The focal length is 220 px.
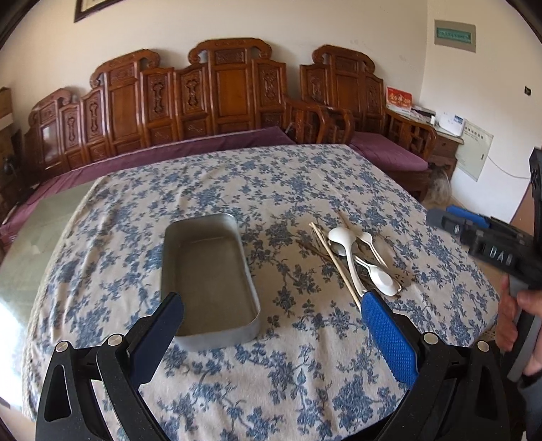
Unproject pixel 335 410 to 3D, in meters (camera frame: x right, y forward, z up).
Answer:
(0.076, 0.176, -0.220)

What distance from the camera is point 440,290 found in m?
0.302

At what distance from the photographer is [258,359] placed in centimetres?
23.5

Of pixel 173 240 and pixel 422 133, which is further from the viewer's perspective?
pixel 422 133

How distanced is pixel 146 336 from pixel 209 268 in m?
0.280

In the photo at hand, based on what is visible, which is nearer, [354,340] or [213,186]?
[354,340]

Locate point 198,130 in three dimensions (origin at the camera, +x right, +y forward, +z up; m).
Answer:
(-0.454, 1.239, 0.563)

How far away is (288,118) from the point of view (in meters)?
1.257

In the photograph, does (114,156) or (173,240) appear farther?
(114,156)

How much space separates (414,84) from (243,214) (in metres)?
2.088

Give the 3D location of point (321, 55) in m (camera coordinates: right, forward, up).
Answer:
(0.343, 1.175, 1.143)

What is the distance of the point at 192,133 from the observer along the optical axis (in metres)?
1.236

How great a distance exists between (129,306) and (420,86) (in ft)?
8.040

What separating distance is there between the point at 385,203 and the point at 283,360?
45.2 centimetres

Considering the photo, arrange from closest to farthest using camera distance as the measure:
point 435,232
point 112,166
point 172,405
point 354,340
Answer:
point 172,405, point 354,340, point 435,232, point 112,166

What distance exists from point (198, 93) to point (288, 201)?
1094mm

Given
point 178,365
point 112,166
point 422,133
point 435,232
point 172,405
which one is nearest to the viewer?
point 172,405

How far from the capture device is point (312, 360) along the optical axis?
0.230 meters

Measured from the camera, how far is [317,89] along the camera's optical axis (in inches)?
50.91

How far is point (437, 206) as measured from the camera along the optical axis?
4.664 feet

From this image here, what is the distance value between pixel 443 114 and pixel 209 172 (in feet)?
6.438

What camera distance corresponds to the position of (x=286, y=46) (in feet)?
3.715

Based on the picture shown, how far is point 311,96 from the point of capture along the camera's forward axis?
1308mm
